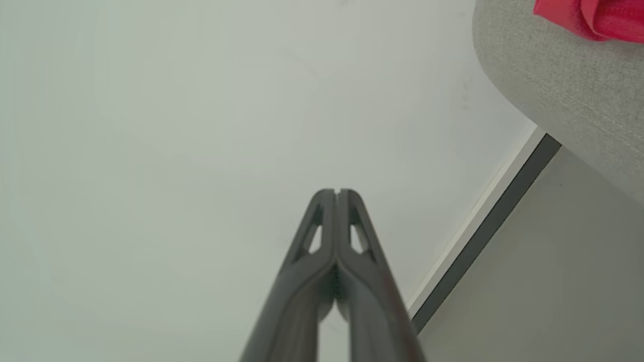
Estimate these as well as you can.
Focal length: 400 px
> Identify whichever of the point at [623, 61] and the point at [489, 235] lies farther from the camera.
the point at [489, 235]
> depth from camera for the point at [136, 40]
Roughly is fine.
roughly 55 cm
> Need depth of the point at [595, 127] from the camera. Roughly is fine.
roughly 24 cm
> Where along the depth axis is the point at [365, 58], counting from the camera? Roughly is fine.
roughly 58 cm
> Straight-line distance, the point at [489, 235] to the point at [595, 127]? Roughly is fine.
roughly 55 cm
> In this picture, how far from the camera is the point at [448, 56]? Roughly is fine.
roughly 58 cm
